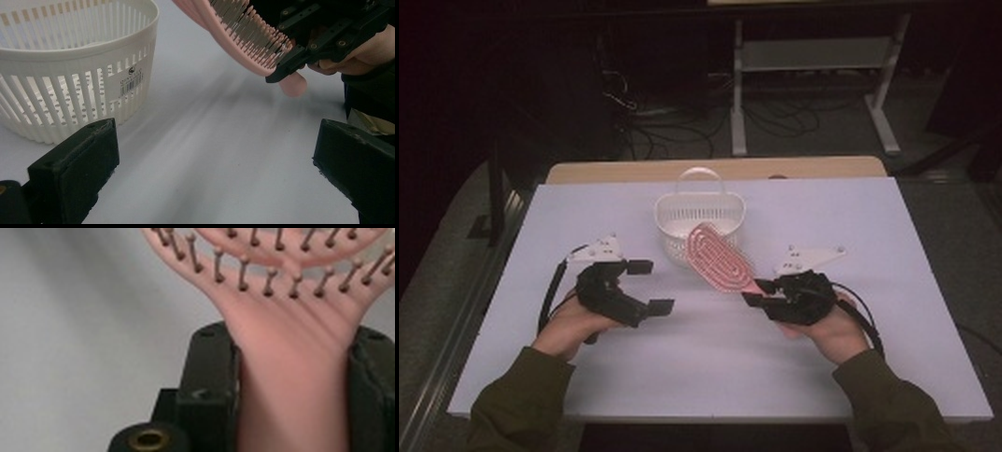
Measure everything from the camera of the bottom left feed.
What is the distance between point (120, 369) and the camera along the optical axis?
0.21 metres

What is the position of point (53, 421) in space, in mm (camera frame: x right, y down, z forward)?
(-56, 32, 200)

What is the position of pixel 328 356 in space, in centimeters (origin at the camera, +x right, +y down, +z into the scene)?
(2.2, 0.3, 7.9)

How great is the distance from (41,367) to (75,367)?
0.59 inches

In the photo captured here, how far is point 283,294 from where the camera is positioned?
78 mm

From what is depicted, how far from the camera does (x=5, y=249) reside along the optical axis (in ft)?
0.86

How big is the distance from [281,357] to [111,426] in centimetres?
13.0

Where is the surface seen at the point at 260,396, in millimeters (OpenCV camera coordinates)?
(10, 9, 77)

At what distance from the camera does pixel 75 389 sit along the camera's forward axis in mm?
207

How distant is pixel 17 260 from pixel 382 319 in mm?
183

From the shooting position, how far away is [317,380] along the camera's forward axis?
0.08 meters

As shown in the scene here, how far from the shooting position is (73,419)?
0.20 metres

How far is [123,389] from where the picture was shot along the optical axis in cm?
20.5

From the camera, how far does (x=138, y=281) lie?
0.24 metres

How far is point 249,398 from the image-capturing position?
0.08m
